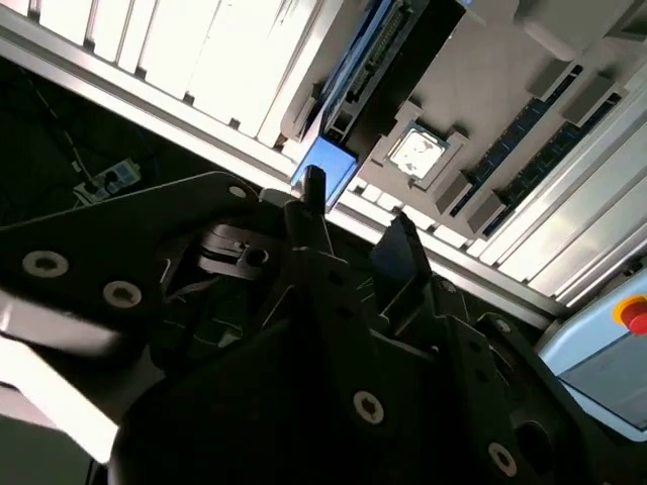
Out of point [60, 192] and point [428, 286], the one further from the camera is point [60, 192].
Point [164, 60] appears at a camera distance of 30.1 centimeters.
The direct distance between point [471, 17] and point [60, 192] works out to 138.6 centimeters.
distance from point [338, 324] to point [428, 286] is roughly 5.0 centimeters
